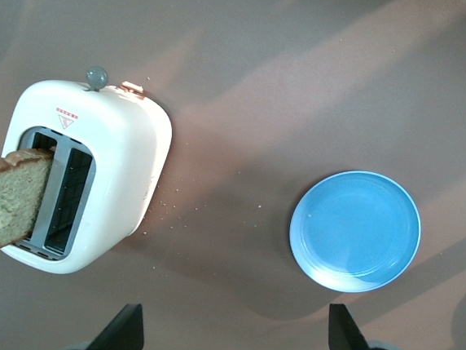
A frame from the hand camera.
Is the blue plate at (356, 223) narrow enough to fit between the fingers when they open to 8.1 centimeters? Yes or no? No
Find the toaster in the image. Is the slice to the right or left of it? Left
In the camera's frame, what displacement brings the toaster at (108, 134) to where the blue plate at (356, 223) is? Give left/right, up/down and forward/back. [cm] Right: 31.4 centimeters, down: 11.2 centimeters and forward: 17.3 centimeters
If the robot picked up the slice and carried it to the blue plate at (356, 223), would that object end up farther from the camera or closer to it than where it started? Farther
